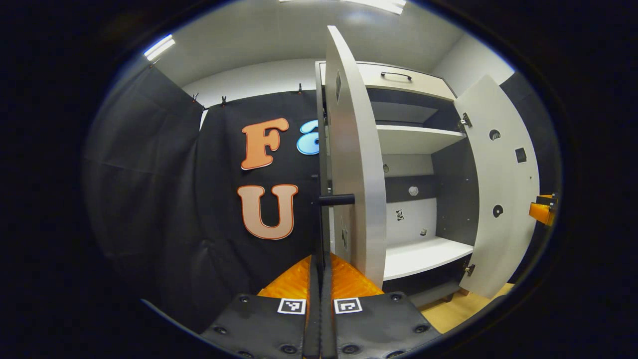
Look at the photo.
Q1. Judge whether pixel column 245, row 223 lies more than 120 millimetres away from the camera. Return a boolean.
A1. true

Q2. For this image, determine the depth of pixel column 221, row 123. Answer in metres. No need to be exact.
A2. roughly 0.22 metres

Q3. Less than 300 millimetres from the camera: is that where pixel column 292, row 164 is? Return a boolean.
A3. true

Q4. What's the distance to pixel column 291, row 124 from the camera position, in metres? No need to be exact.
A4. roughly 0.22 metres

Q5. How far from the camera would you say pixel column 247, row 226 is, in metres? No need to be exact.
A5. roughly 0.21 metres

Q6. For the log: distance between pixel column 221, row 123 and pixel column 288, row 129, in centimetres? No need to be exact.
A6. roughly 12 centimetres

